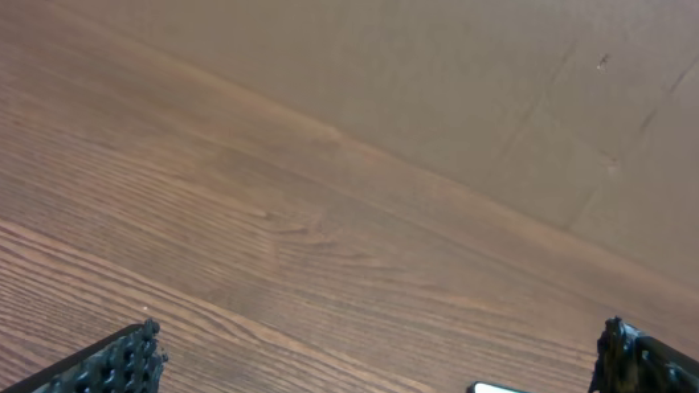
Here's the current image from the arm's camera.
The direct distance between the surface at [395, 258] and the surface at [400, 166] works out to 21.0 cm.
Of the surface at [412, 377] and the surface at [37, 138], the shallower in depth is the surface at [412, 377].
Along the camera's viewing axis, the surface at [399, 8] is 54.7 cm out.
Given the surface at [400, 166] and the surface at [395, 258], the farther one from the lens is the surface at [400, 166].
The surface at [203, 151] lies at roughly 44.7 cm from the camera.
The surface at [444, 281] has a depth from the camera of 41.9 cm.
